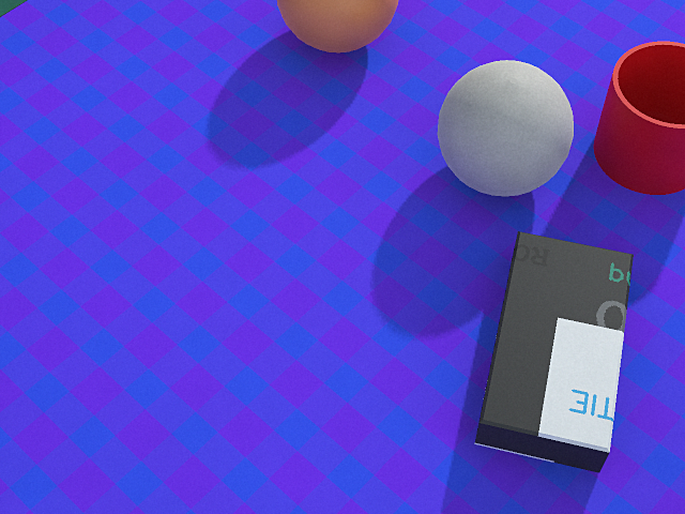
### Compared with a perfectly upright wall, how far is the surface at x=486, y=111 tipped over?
54 deg

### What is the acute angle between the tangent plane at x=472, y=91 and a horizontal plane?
36 deg

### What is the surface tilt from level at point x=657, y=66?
90 deg

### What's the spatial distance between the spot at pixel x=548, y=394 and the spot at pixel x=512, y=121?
0.082 meters

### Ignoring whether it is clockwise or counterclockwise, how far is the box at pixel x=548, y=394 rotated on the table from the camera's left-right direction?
76 deg

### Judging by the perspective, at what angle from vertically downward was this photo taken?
35 deg

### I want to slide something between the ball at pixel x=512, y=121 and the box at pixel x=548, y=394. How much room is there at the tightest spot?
0.014 meters

